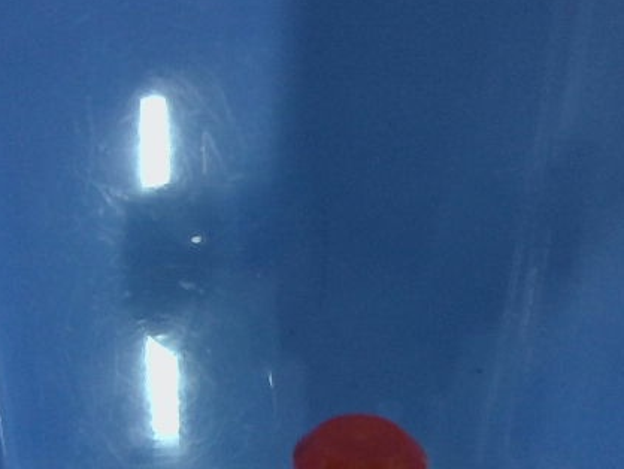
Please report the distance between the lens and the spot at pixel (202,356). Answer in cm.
The camera sees the spot at pixel (202,356) at a depth of 18.4 cm.
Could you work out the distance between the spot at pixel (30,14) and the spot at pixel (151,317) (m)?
Measured in 3D, the distance from the spot at pixel (30,14) to the spot at pixel (151,317) is 0.077 m.
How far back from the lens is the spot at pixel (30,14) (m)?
Along the camera's viewing axis, the spot at pixel (30,14) is 0.156 m out.
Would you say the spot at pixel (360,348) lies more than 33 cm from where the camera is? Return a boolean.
False
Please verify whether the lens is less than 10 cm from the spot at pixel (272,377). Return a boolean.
False
